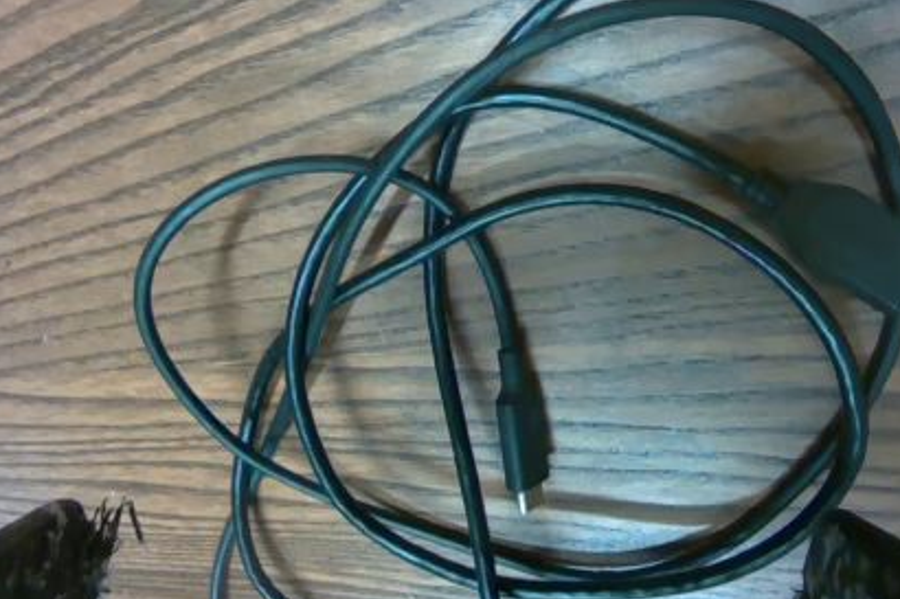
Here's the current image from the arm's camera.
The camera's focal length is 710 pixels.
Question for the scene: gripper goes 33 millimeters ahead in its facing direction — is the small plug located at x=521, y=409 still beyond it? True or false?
True.
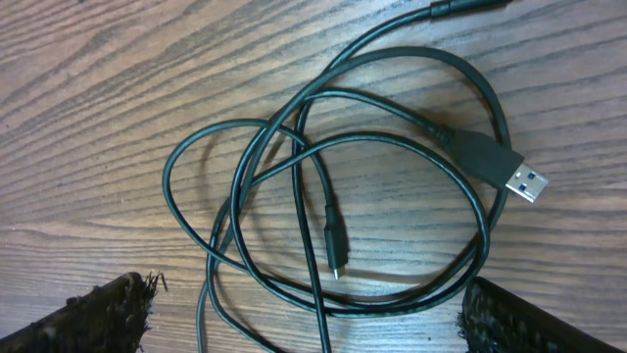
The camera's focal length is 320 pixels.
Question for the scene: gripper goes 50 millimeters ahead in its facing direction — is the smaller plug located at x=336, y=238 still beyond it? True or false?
True.
